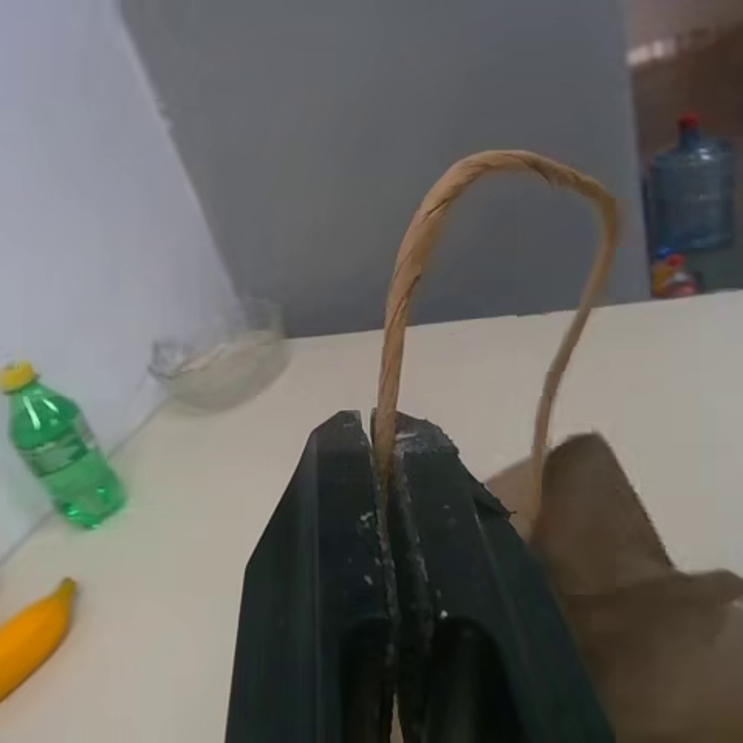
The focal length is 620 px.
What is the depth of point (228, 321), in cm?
84.1
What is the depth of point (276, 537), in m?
0.068
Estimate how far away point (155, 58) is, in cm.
76.2
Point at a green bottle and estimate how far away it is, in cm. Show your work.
Location: (51, 437)
Opposite edges: (8, 365), (103, 519)
Size in the image = √((103 − 8)² + (519 − 365)²) = 181 px
True size ≈ 16.4 cm
Depth = focal length × true size ÷ size in the image = 620 × 16.4 ÷ 181 = 56.2 cm
